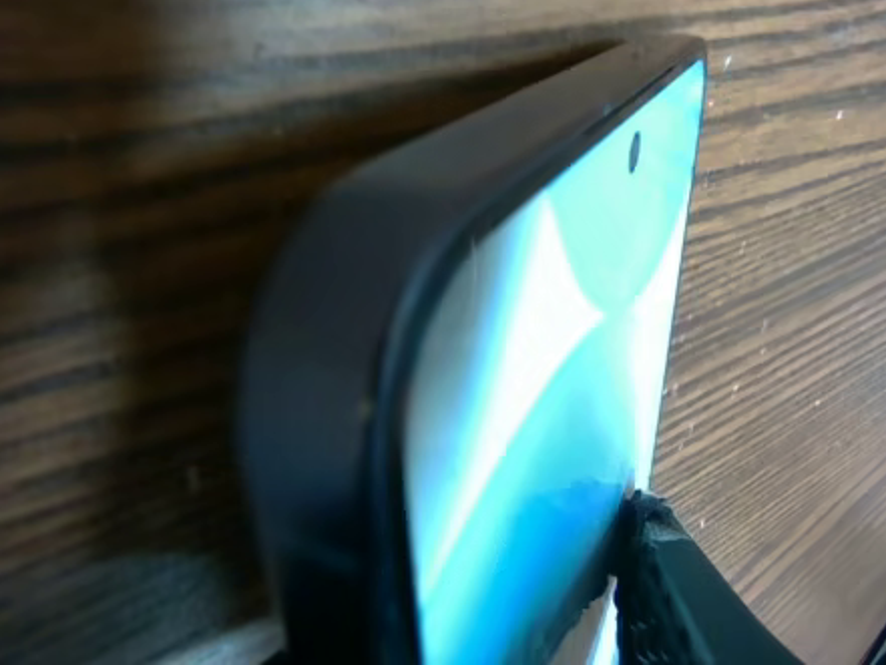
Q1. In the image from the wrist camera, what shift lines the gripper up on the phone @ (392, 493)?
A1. 8 millimeters left, then 35 millimeters up

